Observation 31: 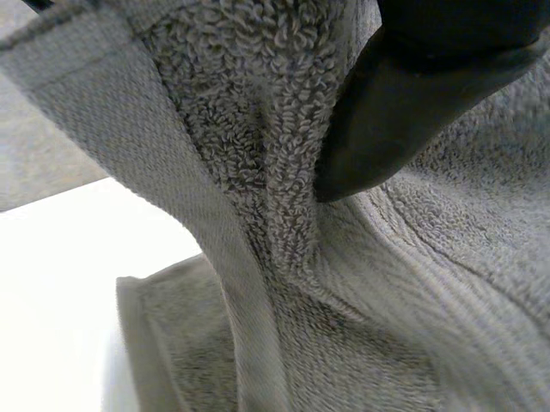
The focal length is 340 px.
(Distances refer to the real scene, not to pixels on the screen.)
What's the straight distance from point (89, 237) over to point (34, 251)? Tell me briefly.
Between point (89, 237) and point (34, 251), the distance is 0.060 m.
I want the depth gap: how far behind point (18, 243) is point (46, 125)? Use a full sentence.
How much farther point (46, 125) is than point (18, 243) from the camera: 0.124 m.
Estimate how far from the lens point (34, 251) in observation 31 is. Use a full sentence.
From the lens, point (34, 251) in observation 31 is about 0.355 m away.
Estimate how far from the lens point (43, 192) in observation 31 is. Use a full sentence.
Point (43, 192) in observation 31 has a depth from the camera of 0.534 m.
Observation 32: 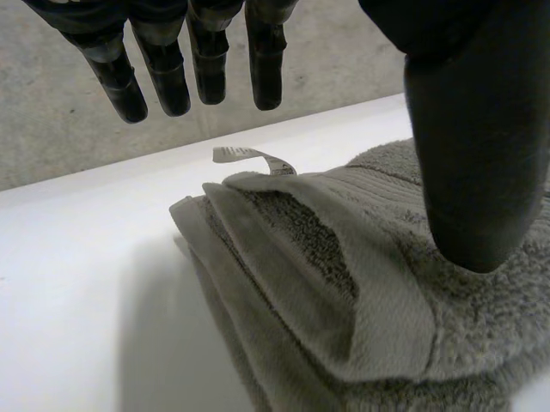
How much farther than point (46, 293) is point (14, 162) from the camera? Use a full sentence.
The offset in depth of point (14, 162) relative to point (46, 293) is 0.301 m.
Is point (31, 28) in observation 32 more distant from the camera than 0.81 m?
No
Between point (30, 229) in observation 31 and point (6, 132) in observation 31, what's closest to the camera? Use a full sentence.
Between point (30, 229) in observation 31 and point (6, 132) in observation 31, the one more in the foreground is point (30, 229) in observation 31.
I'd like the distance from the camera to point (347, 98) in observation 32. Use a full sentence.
The distance from the camera to point (347, 98) in observation 32 is 0.739 m.
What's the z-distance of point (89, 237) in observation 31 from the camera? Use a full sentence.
Looking through the camera, point (89, 237) in observation 31 is about 0.355 m away.
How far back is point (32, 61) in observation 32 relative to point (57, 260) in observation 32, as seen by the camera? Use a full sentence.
Measured from the camera, point (32, 61) in observation 32 sits behind point (57, 260) in observation 32 by 0.231 m.
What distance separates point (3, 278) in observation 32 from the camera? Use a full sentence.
Looking through the camera, point (3, 278) in observation 32 is about 0.267 m away.
